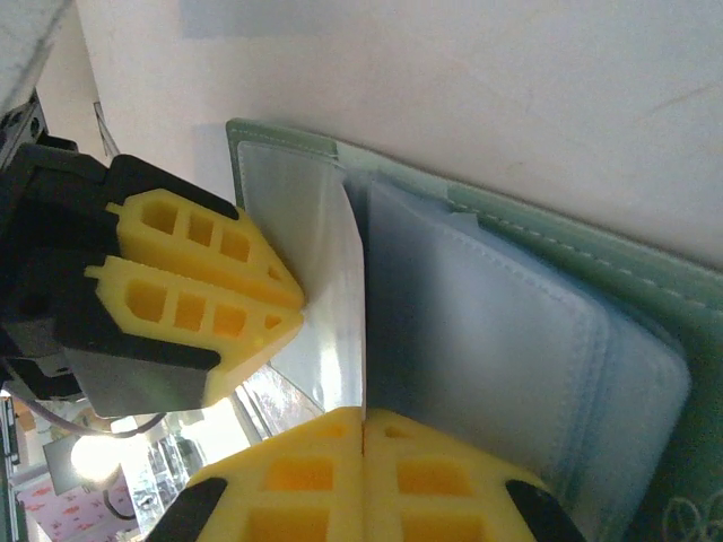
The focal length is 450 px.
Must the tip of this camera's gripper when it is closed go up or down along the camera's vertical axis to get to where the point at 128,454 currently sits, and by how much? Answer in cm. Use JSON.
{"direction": "down", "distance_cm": 24.5}

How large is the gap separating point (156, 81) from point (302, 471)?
277 millimetres

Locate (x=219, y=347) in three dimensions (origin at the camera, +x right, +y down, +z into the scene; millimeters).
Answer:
(-38, 21, 121)

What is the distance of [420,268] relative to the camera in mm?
98

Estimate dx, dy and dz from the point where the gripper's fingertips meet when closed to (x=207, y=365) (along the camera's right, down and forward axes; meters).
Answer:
(-0.041, -0.009, 0.022)

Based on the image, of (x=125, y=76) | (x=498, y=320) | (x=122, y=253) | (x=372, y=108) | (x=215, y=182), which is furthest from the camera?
(x=125, y=76)

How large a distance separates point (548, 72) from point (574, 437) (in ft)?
0.185

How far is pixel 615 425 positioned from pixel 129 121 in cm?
44.9

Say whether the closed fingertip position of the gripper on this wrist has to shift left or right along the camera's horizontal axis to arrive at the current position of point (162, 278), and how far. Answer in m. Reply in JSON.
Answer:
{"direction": "left", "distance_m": 0.054}

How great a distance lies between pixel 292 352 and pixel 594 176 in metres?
0.144

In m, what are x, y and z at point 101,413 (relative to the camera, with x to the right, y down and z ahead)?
(-0.077, 0.043, 0.131)

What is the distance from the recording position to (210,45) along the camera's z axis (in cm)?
17.7

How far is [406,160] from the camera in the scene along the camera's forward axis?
0.096 meters

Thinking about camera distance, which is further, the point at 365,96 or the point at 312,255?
the point at 312,255

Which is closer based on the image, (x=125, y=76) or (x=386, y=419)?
(x=386, y=419)

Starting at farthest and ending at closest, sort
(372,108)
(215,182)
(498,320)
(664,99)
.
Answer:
(215,182)
(372,108)
(498,320)
(664,99)

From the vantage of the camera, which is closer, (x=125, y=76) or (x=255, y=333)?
(x=255, y=333)

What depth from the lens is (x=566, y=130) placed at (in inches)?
2.54

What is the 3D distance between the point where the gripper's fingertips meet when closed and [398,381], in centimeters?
2.6

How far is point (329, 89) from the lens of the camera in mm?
114

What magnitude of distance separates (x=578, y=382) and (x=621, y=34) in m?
0.048

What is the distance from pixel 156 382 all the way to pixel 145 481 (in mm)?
613

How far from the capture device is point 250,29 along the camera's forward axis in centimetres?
14.2

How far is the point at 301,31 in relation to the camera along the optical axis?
0.384ft

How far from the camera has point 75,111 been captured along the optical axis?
0.563m

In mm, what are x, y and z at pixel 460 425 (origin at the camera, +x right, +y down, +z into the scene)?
(22, 34, 98)

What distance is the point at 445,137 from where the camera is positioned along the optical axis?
3.34 inches
